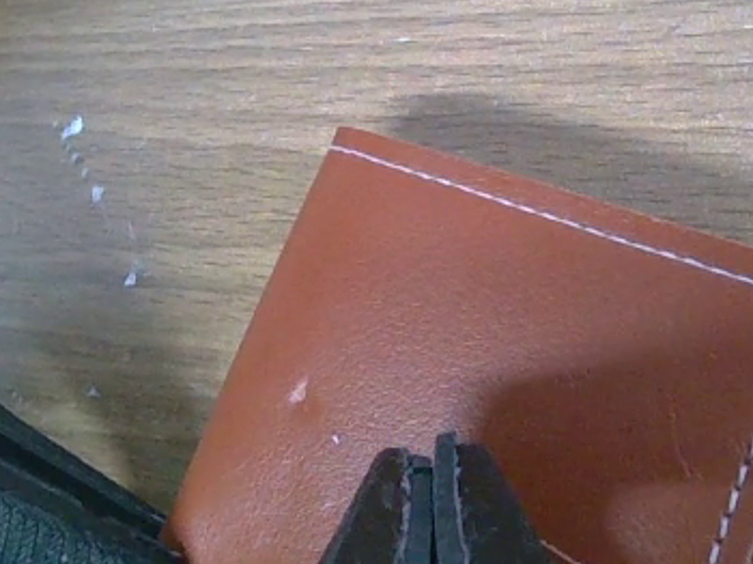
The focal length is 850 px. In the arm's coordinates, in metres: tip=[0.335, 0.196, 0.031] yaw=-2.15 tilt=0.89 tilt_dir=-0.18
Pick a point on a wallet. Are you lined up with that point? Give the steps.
Wallet: pixel (648, 371)
Where the gripper would land, going straight down: (505, 498)
Gap right in the picture ≈ 0.024 m
Gap up in the picture ≈ 0.013 m
Picture right, in the arm's axes = (cos(yaw), sin(yaw)) = (cos(-2.15), sin(-2.15)) = (-0.547, -0.837)
Picture up, in the arm's axes = (-sin(yaw), cos(yaw)) = (0.837, -0.547)
Move = gap right × picture right + gap up × picture up = 0.024 × (-0.547, -0.837) + 0.013 × (0.837, -0.547) = (-0.002, -0.027) m
New position = tip + move = (0.335, 0.196) + (-0.002, -0.027) = (0.333, 0.169) m
Length of the move = √((-0.002)² + (-0.027)²) = 0.027 m
Lined up (within 0.02 m)? 0.027 ≥ 0.02, so no
